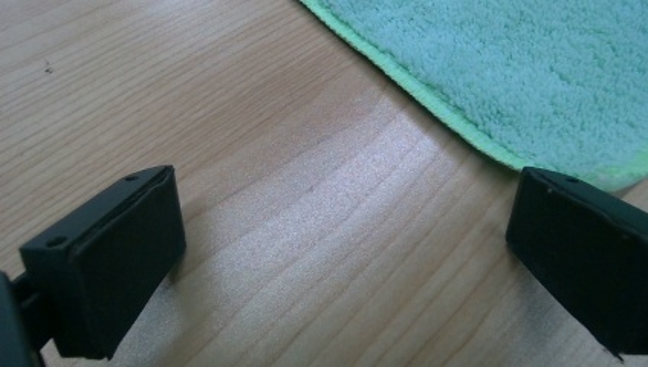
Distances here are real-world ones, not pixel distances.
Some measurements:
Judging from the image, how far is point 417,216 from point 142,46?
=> roughly 11.6 cm
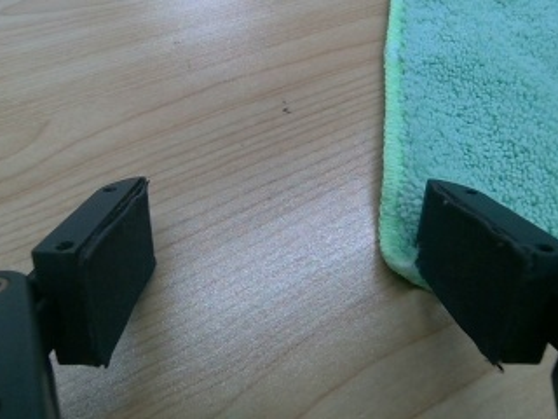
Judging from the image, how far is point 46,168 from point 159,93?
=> roughly 4.4 cm
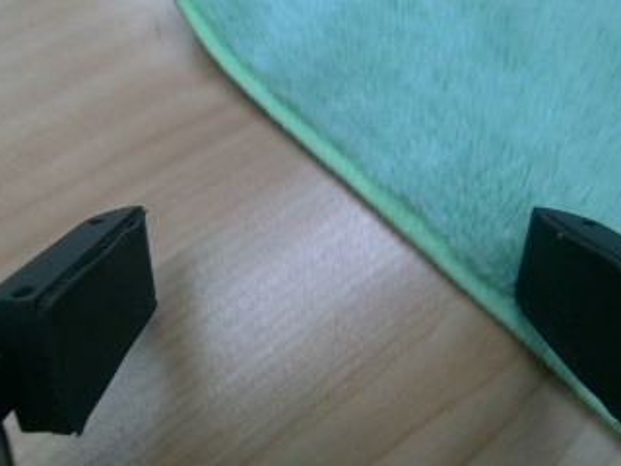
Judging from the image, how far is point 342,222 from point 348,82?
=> roughly 4.6 cm
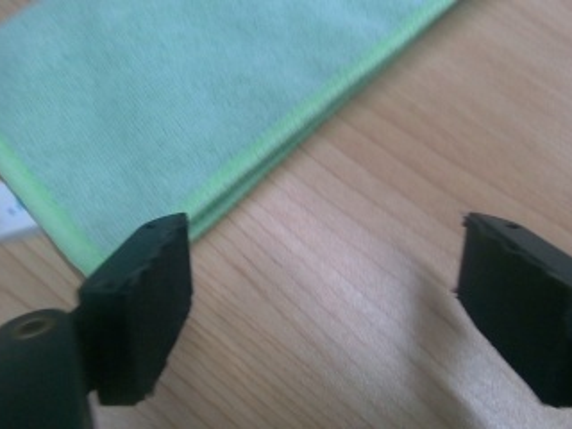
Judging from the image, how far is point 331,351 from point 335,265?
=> roughly 2.5 cm
